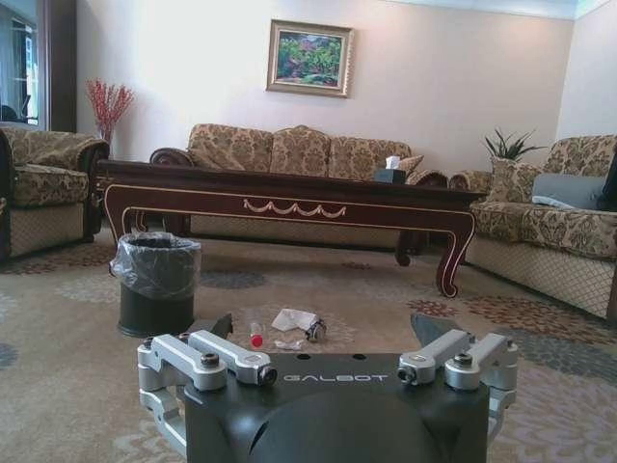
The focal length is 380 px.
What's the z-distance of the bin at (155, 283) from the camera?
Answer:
105 cm
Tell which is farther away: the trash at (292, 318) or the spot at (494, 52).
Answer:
The spot at (494, 52)
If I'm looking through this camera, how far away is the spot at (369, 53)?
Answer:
359 cm
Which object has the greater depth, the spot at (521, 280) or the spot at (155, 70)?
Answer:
The spot at (155, 70)
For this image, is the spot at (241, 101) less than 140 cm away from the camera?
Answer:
No
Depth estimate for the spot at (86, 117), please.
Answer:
354 cm
